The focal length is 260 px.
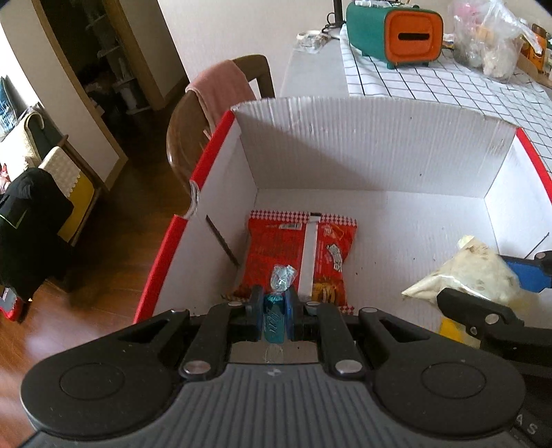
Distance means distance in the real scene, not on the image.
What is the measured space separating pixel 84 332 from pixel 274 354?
4.740ft

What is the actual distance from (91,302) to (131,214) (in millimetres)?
603

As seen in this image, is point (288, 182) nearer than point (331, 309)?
No

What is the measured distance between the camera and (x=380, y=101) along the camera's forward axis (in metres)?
0.18

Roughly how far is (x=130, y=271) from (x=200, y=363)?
138.8 centimetres

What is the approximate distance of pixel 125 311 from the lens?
109.4cm

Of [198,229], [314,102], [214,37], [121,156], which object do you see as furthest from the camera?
[121,156]

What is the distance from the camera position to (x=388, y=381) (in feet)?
0.16

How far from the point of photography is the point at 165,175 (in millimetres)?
1586

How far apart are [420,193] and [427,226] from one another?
4.2 centimetres

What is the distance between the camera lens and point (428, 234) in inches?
8.66

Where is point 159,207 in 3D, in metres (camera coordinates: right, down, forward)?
(-0.678, -0.132, 1.428)

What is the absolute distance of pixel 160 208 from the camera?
1.42 m

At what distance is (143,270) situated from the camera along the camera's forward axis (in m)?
1.20

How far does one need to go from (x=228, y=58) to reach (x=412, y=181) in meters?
0.92

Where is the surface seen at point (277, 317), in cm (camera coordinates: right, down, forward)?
(0.2, 4.4, 12.4)

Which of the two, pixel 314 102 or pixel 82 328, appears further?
pixel 82 328

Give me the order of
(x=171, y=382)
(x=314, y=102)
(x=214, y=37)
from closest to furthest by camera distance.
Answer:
(x=171, y=382), (x=314, y=102), (x=214, y=37)

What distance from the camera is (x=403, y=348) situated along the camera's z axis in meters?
0.06

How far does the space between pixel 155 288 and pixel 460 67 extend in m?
0.75

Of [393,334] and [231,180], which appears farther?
[231,180]

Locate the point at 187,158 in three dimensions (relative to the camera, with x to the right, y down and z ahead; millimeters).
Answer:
(-137, -114, 386)

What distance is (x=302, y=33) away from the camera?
2.081ft
